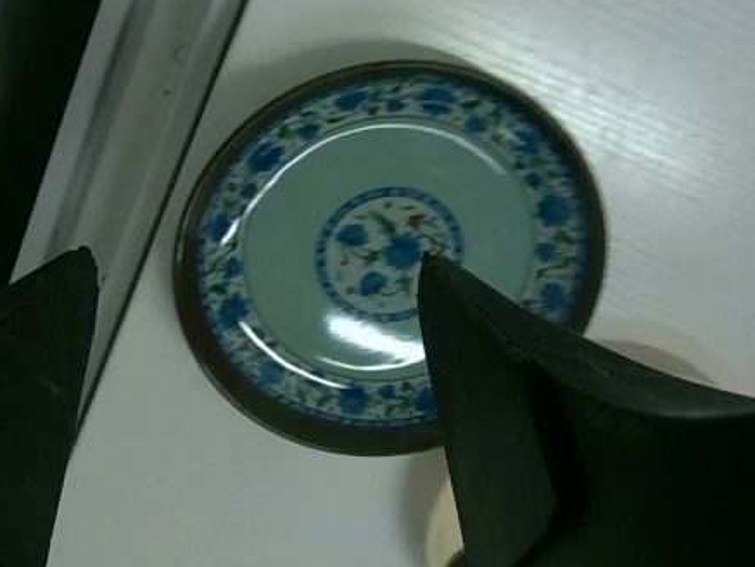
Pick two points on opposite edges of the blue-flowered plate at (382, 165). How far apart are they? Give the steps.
True size ≈ 14.8 cm
Edge pixels: (214, 381), (551, 119)
Apparent size = √((551 - 214)² + (381 - 119)²) = 427 px
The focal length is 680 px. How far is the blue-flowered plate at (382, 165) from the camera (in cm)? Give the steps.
Depth = focal length × true size / apparent size = 680 × 14.8 / 427 = 23.6 cm
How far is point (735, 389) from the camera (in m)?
0.28
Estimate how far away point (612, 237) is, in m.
0.25
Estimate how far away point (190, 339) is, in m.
0.24
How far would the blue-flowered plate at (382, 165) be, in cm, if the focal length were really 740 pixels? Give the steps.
Depth = focal length × true size / apparent size = 740 × 14.8 / 427 = 25.6 cm
